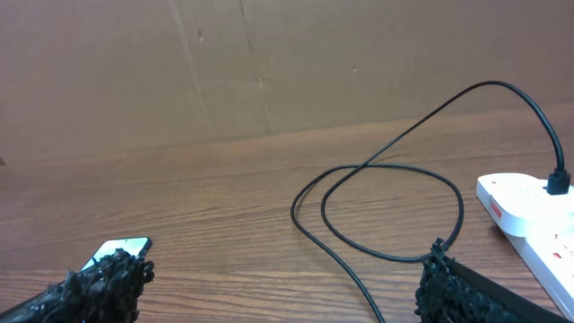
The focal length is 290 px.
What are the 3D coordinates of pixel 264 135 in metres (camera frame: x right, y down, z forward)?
(-0.046, -0.055, 0.659)

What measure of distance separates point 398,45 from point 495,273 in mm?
411

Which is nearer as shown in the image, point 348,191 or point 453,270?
point 453,270

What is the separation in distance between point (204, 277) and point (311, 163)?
0.844 feet

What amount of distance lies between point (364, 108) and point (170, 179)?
0.411 metres

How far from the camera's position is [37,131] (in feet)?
2.524

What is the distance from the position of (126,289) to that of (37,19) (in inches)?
31.39

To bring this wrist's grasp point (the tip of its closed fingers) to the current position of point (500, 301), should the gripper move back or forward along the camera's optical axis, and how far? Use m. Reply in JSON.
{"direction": "back", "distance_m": 0.031}

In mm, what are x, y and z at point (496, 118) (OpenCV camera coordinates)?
(379, -74, 516)

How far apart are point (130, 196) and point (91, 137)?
32.6 centimetres

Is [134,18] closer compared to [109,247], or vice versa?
[109,247]

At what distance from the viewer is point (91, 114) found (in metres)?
0.714

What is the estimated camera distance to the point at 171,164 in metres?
0.621

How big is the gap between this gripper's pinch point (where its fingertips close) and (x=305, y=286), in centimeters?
22.3

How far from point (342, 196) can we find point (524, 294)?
216 millimetres

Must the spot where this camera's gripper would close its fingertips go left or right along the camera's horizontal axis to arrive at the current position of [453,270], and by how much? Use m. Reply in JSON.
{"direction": "right", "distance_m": 0.047}

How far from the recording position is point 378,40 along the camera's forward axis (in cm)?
53.2

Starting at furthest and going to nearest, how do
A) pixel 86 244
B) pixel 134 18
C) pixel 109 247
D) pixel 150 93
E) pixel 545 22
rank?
pixel 150 93
pixel 134 18
pixel 545 22
pixel 86 244
pixel 109 247

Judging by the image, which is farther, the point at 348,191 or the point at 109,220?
the point at 109,220

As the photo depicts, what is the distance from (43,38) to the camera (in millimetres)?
638

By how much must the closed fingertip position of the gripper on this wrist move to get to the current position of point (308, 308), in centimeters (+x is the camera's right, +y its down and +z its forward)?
(2.3, 10.5, 18.0)

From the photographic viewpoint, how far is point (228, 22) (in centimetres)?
56.1

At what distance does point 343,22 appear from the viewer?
0.527 meters

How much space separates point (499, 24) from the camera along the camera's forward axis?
489mm

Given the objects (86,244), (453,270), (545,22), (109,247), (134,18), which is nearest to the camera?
(453,270)

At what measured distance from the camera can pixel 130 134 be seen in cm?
72.2

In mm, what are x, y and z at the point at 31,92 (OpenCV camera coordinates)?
(-624, -167, 713)
